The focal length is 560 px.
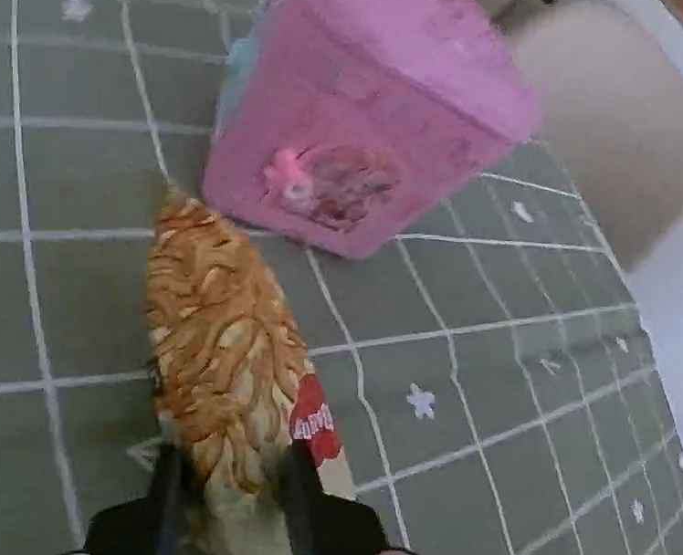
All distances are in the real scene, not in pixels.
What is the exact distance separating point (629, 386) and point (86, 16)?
0.373m

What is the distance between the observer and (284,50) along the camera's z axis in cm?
15.2

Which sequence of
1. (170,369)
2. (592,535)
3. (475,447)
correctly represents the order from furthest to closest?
(592,535) → (475,447) → (170,369)

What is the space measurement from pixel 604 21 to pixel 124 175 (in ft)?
2.689

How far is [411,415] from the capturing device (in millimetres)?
208

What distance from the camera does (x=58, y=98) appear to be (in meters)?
0.186

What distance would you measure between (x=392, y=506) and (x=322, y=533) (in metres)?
0.104

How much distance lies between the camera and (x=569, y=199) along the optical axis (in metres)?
0.410

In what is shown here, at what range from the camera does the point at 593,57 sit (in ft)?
2.486

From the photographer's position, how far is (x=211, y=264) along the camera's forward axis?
135 mm

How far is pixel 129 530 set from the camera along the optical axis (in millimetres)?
81

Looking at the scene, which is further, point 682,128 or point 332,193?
point 682,128

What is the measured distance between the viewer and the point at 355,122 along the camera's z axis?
155 millimetres

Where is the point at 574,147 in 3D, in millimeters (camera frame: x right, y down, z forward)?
(379, -209, 833)

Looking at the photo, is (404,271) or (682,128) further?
(682,128)

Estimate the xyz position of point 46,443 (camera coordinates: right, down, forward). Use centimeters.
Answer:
(-7.7, 4.3, 12.8)

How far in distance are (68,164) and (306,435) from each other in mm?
124

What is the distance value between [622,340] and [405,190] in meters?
0.252

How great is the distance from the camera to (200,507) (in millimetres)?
115

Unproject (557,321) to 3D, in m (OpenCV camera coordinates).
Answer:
(0.125, 0.023, 0.307)

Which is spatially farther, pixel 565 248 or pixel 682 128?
pixel 682 128

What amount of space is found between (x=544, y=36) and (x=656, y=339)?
0.583 m

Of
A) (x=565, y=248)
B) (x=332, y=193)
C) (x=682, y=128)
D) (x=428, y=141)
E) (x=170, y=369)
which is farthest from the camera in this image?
(x=682, y=128)
